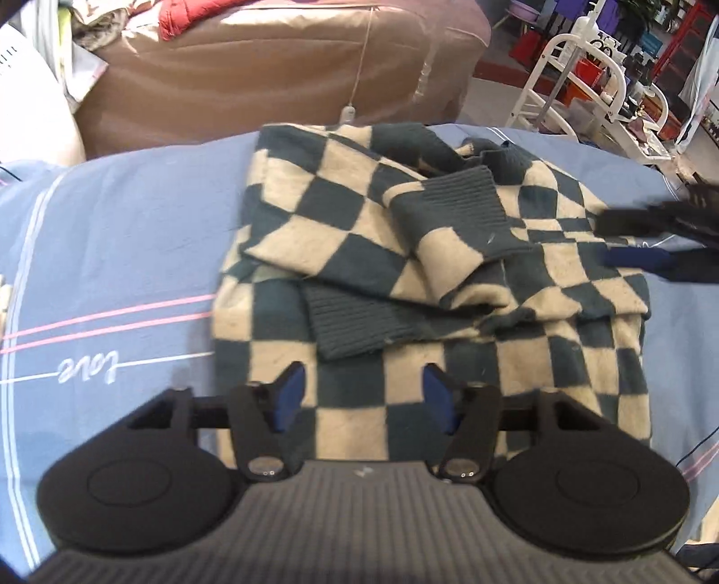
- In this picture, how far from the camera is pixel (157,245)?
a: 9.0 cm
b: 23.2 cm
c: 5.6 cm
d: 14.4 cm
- b
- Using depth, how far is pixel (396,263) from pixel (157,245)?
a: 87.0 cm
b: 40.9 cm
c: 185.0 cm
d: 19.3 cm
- d
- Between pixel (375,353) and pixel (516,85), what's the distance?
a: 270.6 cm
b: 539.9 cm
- a
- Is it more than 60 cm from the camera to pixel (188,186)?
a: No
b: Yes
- a
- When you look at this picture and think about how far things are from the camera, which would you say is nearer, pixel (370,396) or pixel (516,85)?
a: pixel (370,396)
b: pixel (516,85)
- a
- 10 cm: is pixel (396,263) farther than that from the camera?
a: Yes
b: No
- a
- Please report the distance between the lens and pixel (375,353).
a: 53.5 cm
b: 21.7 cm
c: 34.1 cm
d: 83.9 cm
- b
